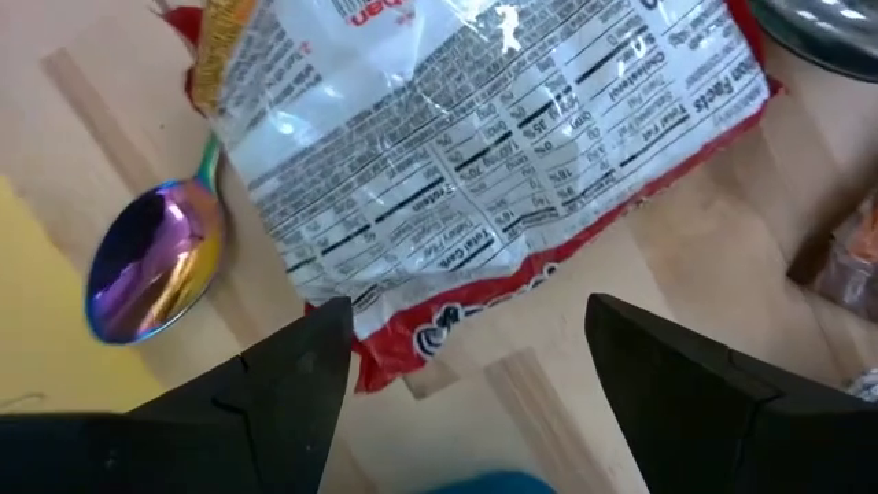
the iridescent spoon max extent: 2.1 inches.
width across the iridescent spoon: 1.3 inches.
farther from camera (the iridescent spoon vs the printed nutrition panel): The iridescent spoon.
